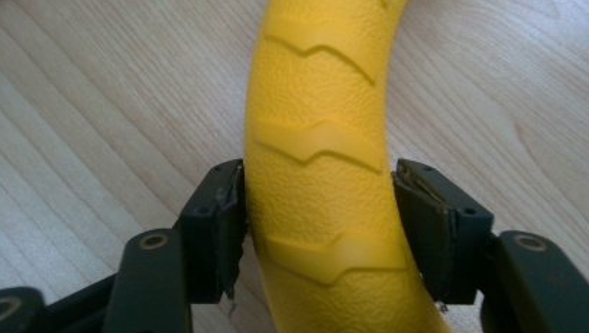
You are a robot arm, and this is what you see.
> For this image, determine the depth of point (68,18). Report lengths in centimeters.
12 centimeters.
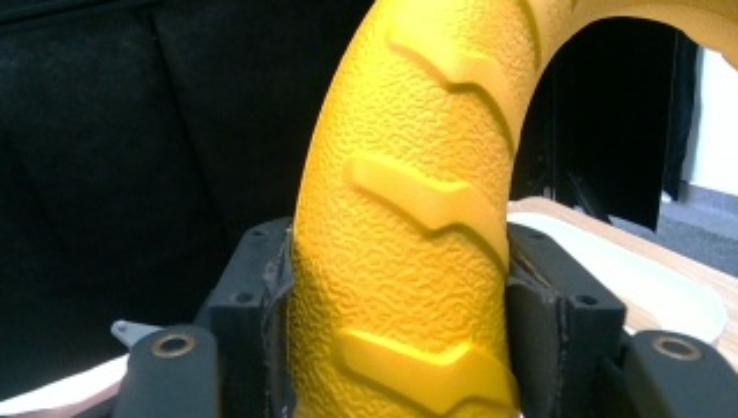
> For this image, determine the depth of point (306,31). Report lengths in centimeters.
125 centimeters.
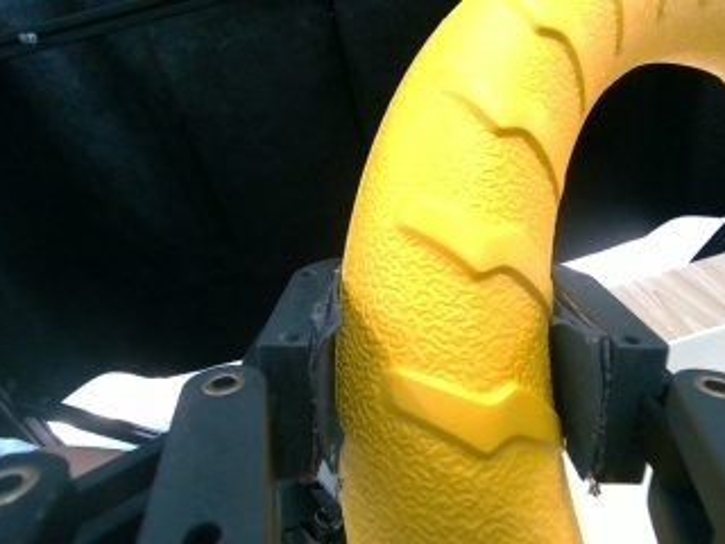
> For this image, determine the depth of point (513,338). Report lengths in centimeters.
8 centimeters.
